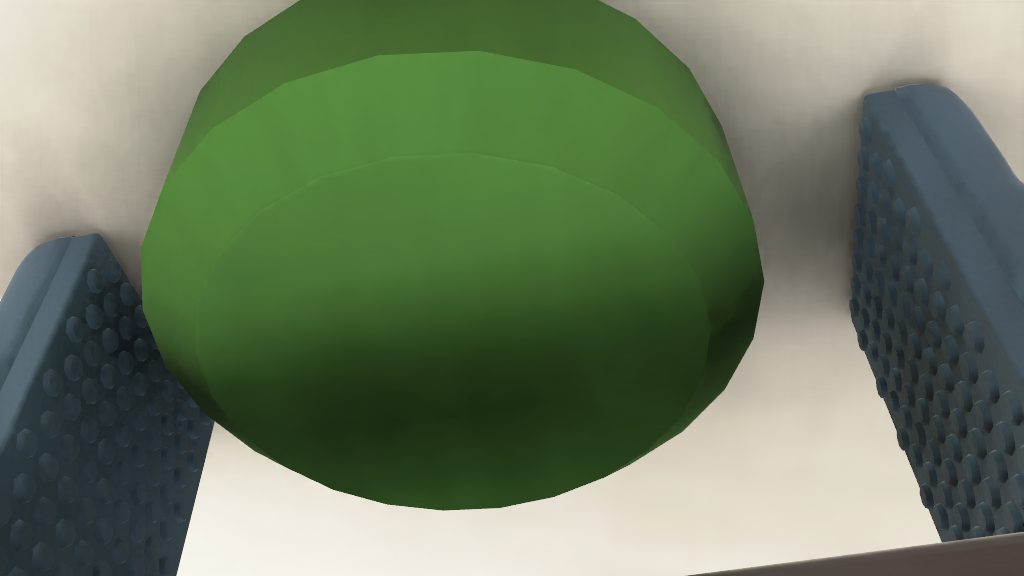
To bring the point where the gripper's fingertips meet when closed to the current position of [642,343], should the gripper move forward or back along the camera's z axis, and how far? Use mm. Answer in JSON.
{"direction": "back", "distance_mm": 25}

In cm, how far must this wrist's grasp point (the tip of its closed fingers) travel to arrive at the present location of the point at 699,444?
4.9

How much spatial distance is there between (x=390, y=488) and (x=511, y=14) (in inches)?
2.39

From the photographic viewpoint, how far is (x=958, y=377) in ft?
0.316

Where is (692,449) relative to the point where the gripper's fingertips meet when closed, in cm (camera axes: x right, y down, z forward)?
(3.1, 2.8, 2.7)

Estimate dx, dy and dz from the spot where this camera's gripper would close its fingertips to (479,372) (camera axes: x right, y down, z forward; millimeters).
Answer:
(-1, 11, -23)

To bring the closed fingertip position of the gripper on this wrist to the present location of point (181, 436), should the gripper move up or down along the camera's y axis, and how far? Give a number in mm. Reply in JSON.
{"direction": "down", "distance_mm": 22}

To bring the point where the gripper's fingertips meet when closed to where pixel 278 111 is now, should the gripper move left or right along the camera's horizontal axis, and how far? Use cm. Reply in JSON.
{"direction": "left", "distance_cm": 2.0}

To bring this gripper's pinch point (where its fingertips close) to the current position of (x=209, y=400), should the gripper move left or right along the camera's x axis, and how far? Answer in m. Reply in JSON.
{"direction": "left", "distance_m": 0.033}

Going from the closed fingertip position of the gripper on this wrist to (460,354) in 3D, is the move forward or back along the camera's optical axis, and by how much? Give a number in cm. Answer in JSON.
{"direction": "back", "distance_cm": 2.5}

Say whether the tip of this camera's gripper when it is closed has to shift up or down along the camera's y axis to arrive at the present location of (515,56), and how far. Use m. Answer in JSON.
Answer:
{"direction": "up", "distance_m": 0.020}

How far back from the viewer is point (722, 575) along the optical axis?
66mm

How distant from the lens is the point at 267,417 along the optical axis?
11.3 cm

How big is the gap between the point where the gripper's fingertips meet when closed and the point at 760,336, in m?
0.040

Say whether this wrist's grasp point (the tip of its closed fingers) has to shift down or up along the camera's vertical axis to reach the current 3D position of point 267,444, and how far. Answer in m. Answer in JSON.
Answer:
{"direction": "down", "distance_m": 0.020}

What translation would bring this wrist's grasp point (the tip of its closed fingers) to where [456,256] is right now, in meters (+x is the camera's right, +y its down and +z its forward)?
(-0.003, -0.002, -0.034)

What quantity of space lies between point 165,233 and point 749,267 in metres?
0.062

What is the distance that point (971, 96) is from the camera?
11.4 cm

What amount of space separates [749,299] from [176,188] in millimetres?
62

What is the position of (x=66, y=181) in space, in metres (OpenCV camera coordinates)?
(-0.054, -0.013, 0.119)
